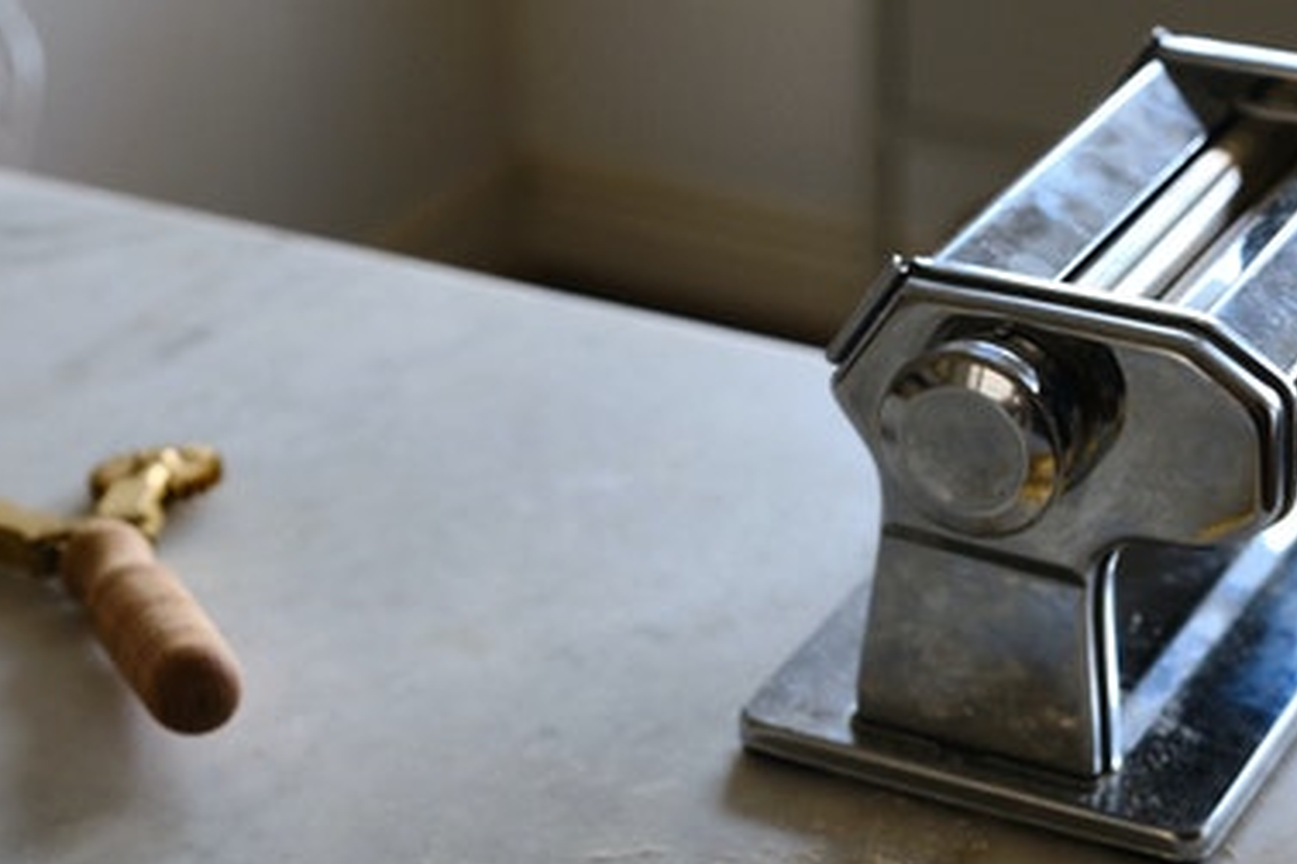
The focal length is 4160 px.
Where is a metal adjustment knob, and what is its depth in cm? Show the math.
Pixel: (982, 432)
Edges: (885, 394), (1071, 469)
Apparent size = √((1071 - 885)² + (469 - 394)²) = 201 px
Actual size ≈ 4.8 cm
Distance from the camera = focal length × actual size / apparent size = 4160 × 4.8 / 201 = 99.3 cm
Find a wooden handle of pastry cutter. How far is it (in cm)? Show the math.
Pixel: (149, 624)
Edges: (80, 524), (221, 724)
Apparent size = √((221 - 80)² + (724 - 524)²) = 245 px
Actual size ≈ 6.3 cm
Distance from the camera = focal length × actual size / apparent size = 4160 × 6.3 / 245 = 107.0 cm
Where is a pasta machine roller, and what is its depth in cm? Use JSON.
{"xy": [1167, 438], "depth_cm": 99.5}
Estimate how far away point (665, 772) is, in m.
1.07
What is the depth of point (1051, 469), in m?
1.00
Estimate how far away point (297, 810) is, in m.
1.06
